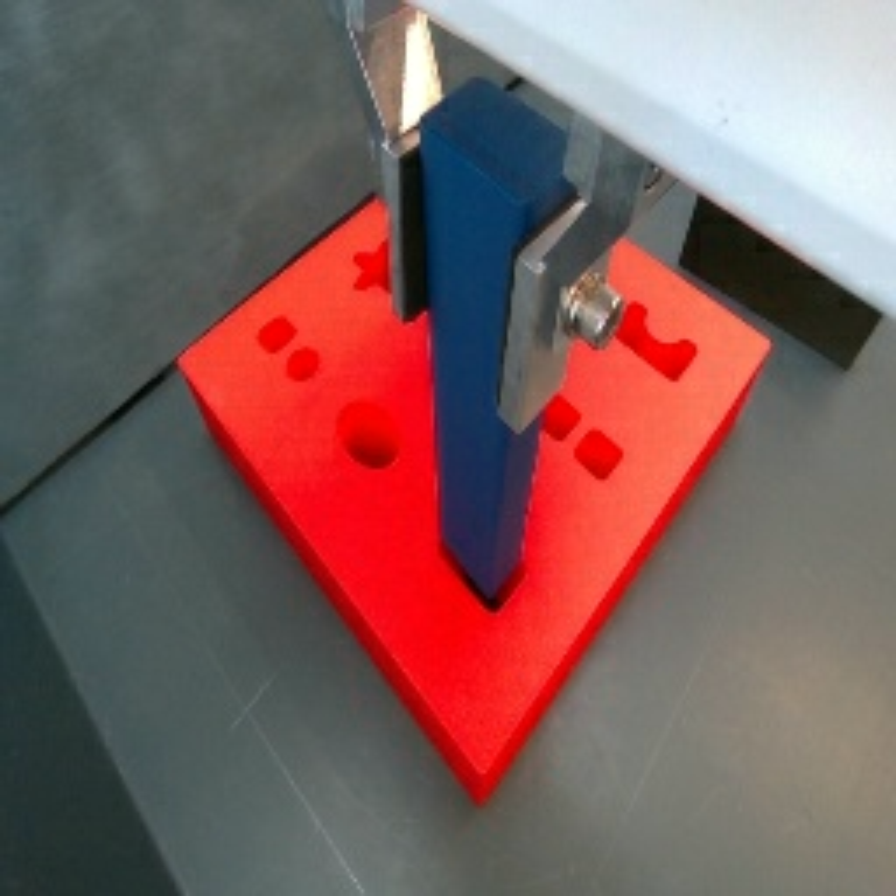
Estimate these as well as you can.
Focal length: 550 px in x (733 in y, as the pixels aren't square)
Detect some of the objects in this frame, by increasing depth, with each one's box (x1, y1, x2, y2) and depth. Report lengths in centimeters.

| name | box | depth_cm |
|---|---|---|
| red board with holes | [178, 203, 766, 802] | 28.5 |
| black block | [682, 200, 882, 368] | 36.6 |

